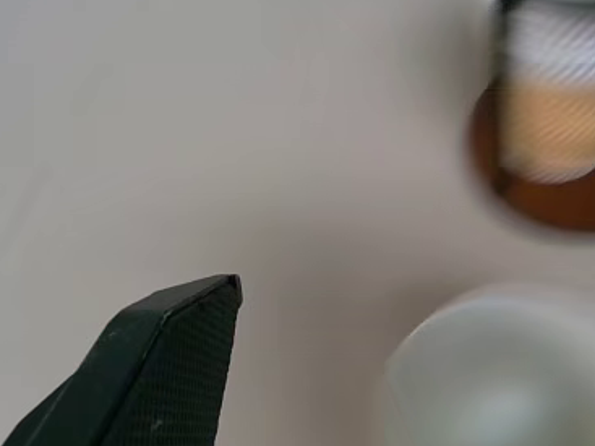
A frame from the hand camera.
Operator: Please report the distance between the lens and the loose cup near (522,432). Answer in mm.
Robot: 229 mm
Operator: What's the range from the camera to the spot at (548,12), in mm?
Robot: 201 mm
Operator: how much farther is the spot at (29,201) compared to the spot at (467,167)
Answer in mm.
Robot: 69 mm
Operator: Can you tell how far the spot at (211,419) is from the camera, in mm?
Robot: 90 mm
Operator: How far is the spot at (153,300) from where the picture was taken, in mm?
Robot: 89 mm
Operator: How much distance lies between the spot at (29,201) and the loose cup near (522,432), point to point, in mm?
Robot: 290 mm
